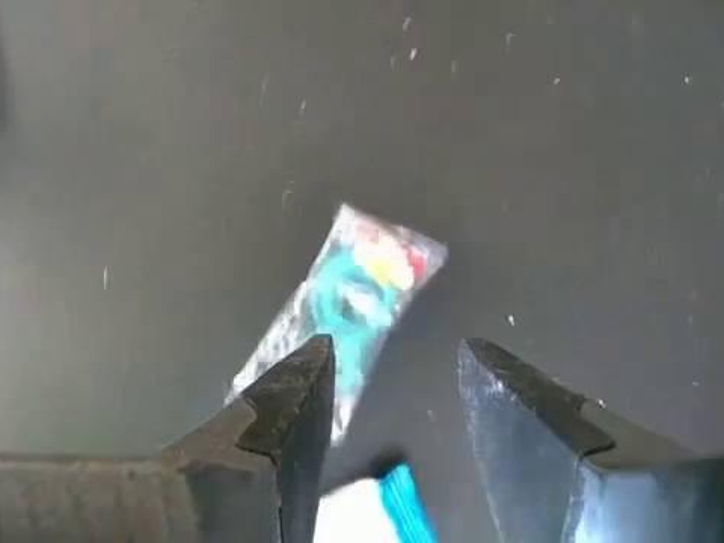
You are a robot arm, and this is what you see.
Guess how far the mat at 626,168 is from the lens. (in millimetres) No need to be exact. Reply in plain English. About 152 mm.
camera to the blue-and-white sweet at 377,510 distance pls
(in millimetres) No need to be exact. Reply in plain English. Around 153 mm.
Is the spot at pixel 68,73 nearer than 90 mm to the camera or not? No
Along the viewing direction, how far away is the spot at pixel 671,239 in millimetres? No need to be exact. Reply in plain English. Close to 154 mm.
